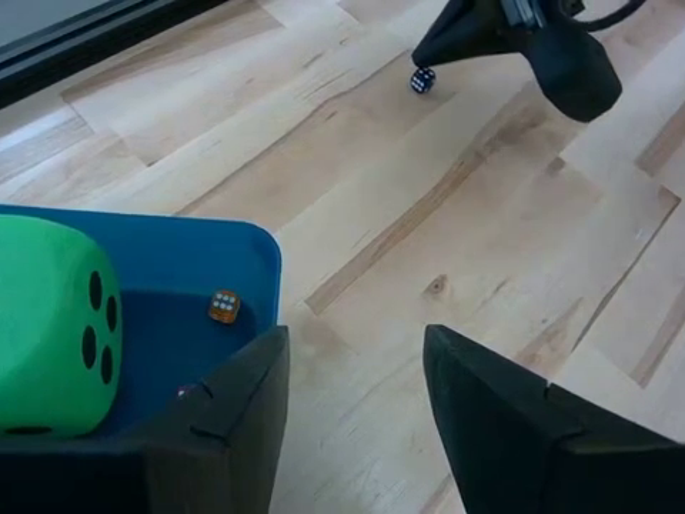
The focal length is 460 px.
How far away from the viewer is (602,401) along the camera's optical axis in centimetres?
27.1

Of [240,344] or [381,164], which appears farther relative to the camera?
[381,164]

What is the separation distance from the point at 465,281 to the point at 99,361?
8.20 inches

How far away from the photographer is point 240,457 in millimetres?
62

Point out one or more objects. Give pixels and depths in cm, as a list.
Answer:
- tiny orange die [224, 306]: 24.3 cm
- tiny dark die [423, 82]: 35.7 cm

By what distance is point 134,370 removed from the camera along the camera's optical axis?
0.23 m

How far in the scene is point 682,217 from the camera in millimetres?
347

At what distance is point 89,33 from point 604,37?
43.3 centimetres

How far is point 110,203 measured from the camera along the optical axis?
272 mm

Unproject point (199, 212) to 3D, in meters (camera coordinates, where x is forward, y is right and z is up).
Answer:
(0.280, -0.089, 0.028)

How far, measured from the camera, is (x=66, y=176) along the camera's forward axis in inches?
10.83

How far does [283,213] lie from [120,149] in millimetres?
114

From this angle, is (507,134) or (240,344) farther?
(507,134)

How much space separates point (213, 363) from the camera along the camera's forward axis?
241 millimetres

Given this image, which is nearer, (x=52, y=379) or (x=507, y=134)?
(x=52, y=379)

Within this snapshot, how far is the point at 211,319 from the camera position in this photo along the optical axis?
25.1 cm

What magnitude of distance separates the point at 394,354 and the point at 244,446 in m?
0.20

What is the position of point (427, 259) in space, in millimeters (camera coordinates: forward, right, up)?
(294, 53, -1)
